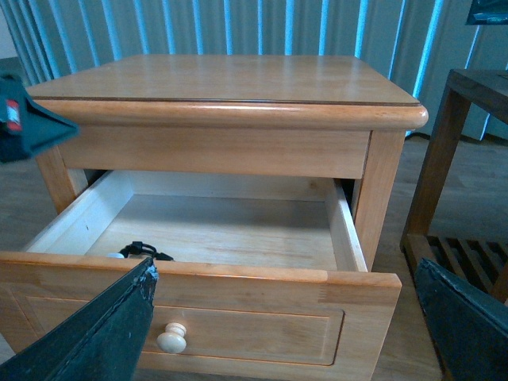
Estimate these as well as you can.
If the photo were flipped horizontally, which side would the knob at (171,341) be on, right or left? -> Right
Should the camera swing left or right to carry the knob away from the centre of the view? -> Right
